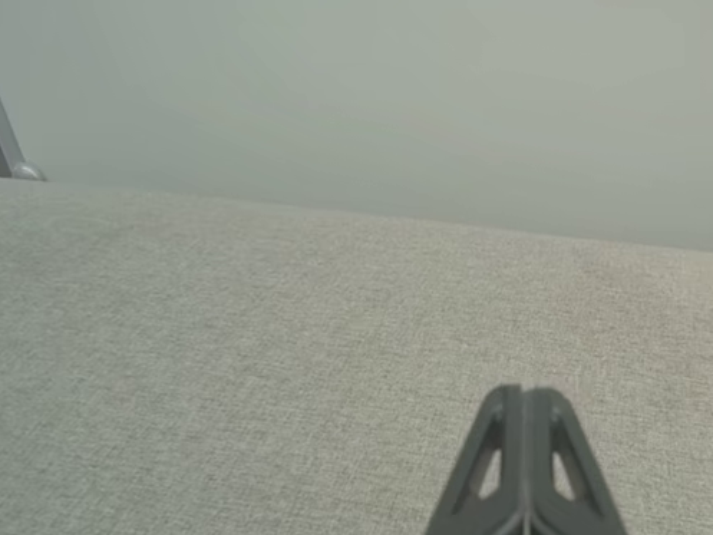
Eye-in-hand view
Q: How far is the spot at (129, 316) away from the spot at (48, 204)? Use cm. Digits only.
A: 17
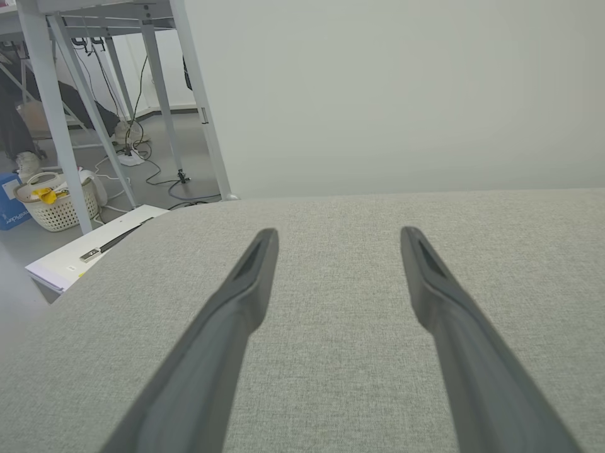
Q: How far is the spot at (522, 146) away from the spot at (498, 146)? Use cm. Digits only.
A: 4
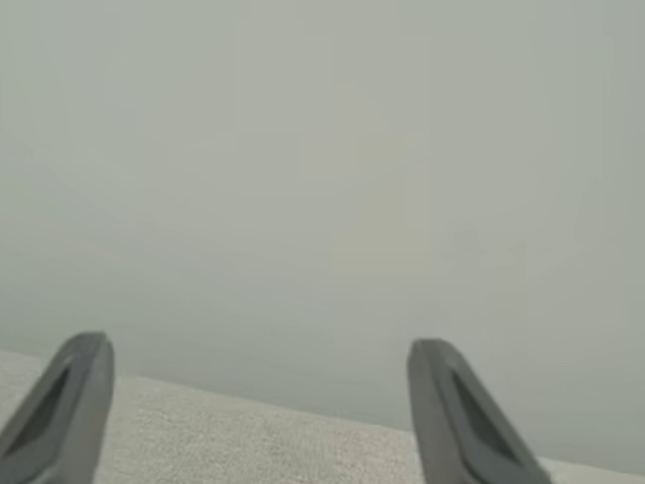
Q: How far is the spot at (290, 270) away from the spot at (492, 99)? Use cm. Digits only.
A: 18
